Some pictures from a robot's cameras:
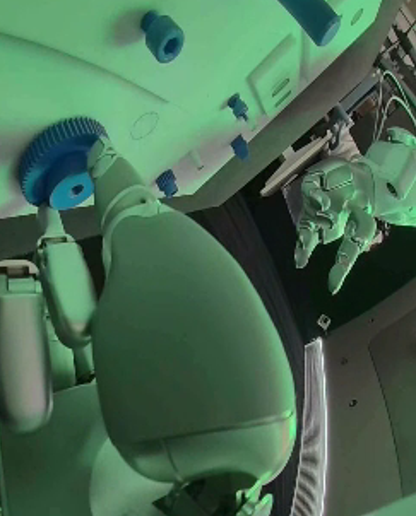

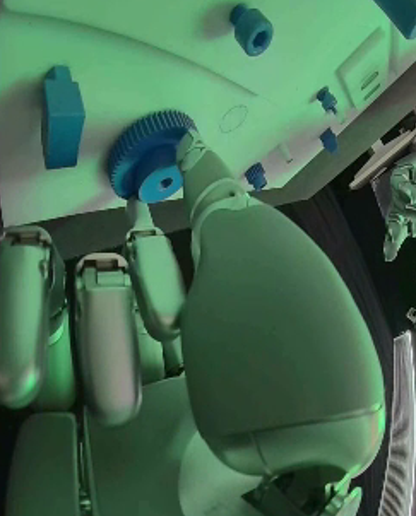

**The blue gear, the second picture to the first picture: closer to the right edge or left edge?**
left edge

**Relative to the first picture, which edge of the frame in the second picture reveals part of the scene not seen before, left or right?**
left

